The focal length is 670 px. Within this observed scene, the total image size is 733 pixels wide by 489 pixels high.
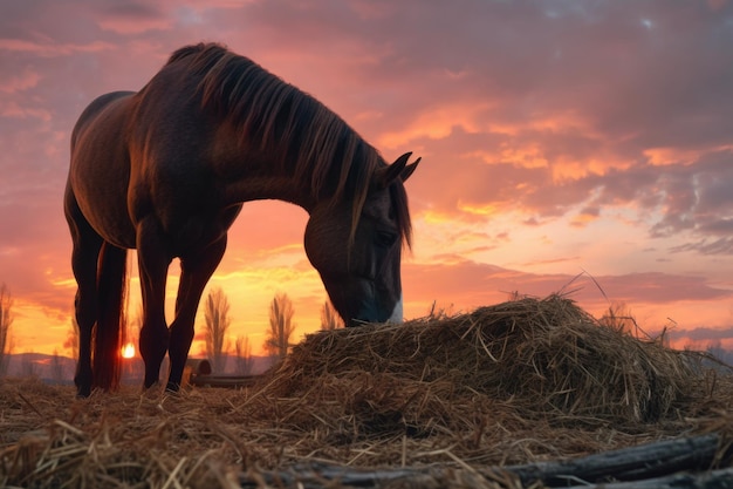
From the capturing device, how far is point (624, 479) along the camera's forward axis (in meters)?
1.91

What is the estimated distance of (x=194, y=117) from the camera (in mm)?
4871

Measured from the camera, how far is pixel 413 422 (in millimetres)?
2676

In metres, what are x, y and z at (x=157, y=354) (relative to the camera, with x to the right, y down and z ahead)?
(-1.55, 0.82, 4.98)

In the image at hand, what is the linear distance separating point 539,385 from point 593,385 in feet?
0.88

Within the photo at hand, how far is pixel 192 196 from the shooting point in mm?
4730

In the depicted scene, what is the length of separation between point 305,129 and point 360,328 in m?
1.46

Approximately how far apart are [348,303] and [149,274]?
5.02 feet

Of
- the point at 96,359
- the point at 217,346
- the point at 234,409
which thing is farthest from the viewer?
the point at 217,346

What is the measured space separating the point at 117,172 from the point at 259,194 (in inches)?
57.8

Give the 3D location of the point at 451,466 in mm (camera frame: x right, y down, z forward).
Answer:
(253, 659, 1994)

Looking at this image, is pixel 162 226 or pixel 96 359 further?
pixel 96 359

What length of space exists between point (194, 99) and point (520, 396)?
3196 millimetres

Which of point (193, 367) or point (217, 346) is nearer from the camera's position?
point (193, 367)

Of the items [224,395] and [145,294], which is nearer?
[224,395]

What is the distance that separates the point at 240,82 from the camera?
15.6ft

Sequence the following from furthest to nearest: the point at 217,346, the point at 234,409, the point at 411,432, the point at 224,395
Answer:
the point at 217,346, the point at 224,395, the point at 234,409, the point at 411,432

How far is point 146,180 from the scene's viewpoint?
4809mm

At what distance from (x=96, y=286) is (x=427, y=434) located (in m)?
4.59

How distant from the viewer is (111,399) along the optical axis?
455 centimetres

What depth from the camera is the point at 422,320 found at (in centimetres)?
381

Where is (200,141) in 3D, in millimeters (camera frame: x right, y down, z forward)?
(-1184, -736, 4785)

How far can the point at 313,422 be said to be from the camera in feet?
8.84
